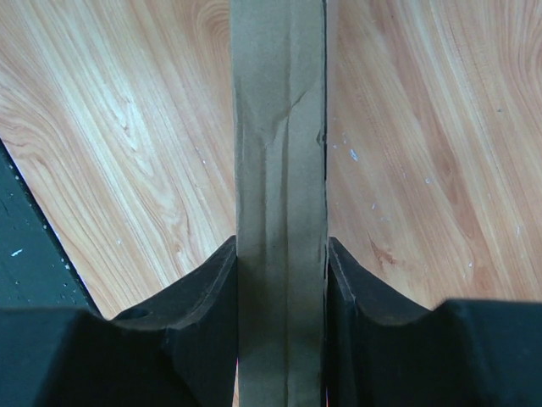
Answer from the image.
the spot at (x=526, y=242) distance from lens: 0.248 m
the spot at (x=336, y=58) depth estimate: 0.231 m
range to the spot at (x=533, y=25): 0.223 m
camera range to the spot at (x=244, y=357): 0.123 m
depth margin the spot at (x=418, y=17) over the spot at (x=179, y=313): 0.150 m
